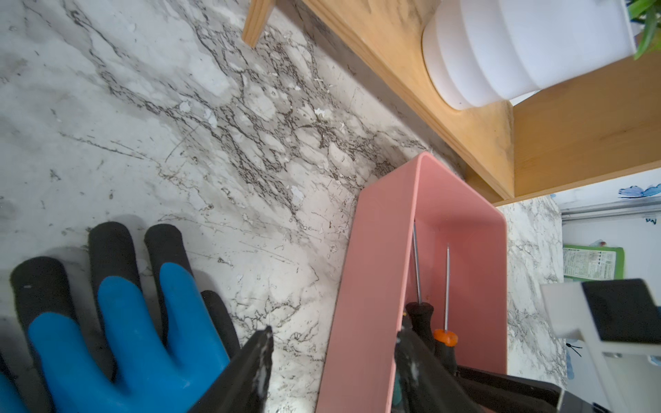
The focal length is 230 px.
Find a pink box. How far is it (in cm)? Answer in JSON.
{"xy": [391, 197], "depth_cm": 19.6}
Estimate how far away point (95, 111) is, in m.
0.146
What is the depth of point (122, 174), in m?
0.150
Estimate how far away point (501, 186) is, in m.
0.293
